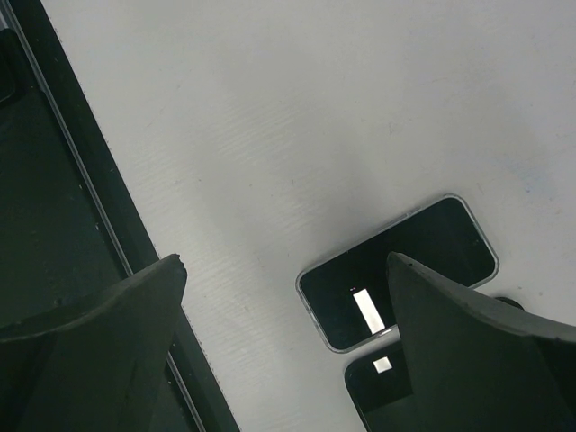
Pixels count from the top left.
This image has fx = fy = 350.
Q1. which is deeper the surface at (x=517, y=126) or the surface at (x=46, y=348)
A1. the surface at (x=517, y=126)

Q2. Is the gap between the camera and the surface at (x=334, y=265) smaller than 100 millimeters? Reply YES or NO.
A2. NO

Q3. Give the depth of the surface at (x=51, y=104) relative to the camera. Use millimetres.
A3. 320 millimeters

